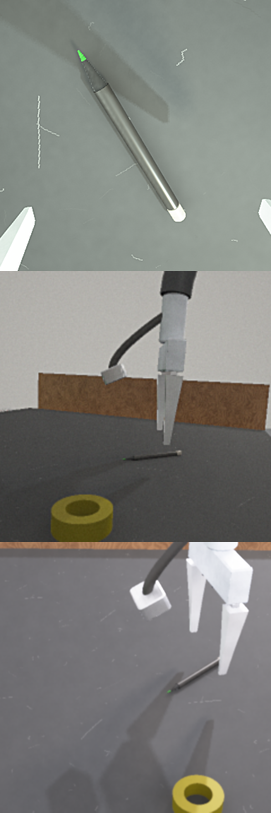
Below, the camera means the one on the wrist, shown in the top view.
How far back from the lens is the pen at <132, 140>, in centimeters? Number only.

13.9

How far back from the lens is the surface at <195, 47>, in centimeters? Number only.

12.9

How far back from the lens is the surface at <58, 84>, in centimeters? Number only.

13.2

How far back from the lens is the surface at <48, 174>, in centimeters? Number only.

15.5

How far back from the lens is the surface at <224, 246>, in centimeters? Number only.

19.2

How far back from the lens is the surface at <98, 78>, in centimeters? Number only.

12.5

